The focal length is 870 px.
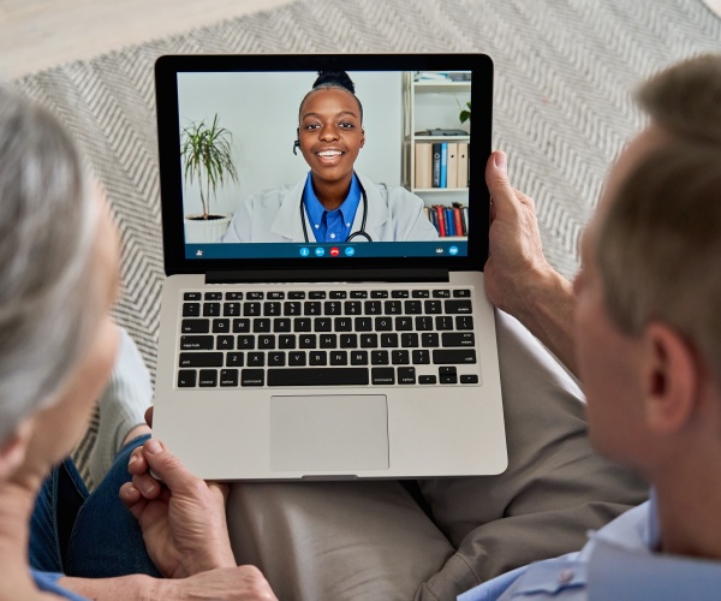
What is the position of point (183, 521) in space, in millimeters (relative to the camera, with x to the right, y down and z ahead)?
(-194, 241, 954)

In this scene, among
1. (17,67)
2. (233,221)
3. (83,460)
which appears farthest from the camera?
(17,67)

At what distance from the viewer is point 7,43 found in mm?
2070

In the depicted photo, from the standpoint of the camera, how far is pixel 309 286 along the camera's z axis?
3.66ft

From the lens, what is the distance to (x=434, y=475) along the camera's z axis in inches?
38.6

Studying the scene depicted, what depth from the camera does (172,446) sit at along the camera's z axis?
1000mm

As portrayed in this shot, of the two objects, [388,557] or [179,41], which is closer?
[388,557]

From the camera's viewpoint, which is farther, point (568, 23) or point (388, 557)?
point (568, 23)

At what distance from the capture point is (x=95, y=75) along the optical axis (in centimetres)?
202

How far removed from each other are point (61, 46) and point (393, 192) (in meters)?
1.30

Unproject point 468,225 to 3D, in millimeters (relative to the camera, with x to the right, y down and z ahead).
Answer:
(136, -95, 1105)

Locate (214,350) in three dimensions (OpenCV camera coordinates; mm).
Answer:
(-179, 61, 1067)

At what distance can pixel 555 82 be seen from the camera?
2.07 meters

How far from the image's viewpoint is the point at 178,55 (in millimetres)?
1054

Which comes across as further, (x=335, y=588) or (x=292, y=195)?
(x=292, y=195)

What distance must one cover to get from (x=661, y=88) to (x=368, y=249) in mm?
592

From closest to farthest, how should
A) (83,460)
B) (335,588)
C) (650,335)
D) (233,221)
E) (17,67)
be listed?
(650,335) → (335,588) → (233,221) → (83,460) → (17,67)

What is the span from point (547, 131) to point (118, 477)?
1.32 m

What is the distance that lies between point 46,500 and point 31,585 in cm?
41

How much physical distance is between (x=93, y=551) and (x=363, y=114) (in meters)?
0.60

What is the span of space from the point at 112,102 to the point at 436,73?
114cm

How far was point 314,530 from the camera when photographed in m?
0.95

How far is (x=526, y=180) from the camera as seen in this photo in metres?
1.90
